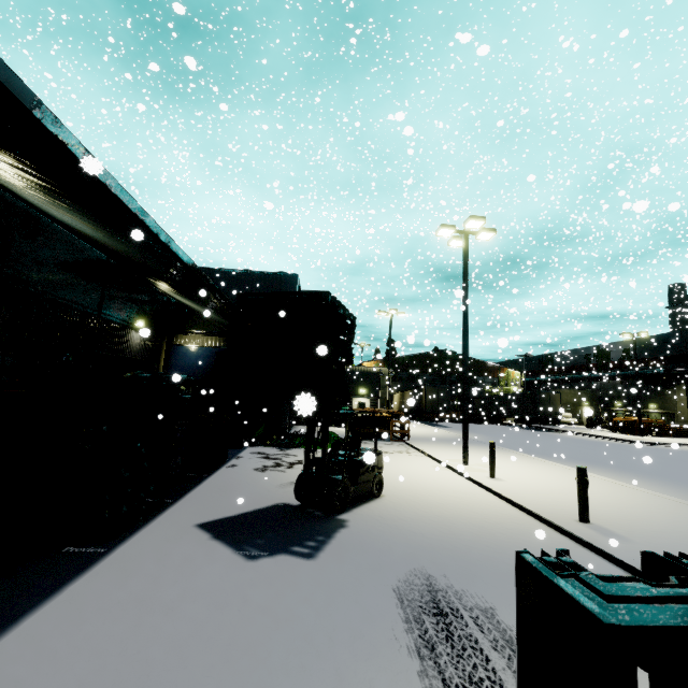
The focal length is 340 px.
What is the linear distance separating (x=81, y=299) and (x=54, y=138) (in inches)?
451

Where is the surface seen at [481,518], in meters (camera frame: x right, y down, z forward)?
(3.15, 4.01, 7.89)

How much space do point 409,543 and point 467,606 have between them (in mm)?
1939

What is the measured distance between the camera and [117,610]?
159 inches

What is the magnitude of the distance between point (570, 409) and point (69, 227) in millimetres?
57004

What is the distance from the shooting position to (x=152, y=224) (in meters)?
6.16

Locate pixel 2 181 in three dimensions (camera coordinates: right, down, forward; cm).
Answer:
(-812, -388, 819)

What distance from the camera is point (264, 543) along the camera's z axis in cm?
604

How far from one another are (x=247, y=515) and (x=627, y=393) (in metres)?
50.4

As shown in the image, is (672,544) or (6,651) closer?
(6,651)

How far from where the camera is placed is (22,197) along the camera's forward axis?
30.3 feet

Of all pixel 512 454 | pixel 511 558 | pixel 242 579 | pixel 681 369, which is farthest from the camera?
pixel 681 369

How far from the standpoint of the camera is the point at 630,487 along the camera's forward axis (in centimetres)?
1114

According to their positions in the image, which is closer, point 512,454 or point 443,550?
point 443,550

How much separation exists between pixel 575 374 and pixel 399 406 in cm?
2721

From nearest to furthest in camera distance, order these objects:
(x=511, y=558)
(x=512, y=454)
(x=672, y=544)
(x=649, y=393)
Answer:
(x=511, y=558)
(x=672, y=544)
(x=512, y=454)
(x=649, y=393)

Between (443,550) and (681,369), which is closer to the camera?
(443,550)

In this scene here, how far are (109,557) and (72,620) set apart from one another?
1.56 metres

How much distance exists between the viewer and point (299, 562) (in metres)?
5.39

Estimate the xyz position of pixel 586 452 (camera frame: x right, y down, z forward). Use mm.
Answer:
(15151, 6752, 21500)

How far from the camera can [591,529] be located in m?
7.15

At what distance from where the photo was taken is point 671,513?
8570 mm

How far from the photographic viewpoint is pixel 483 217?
544 inches
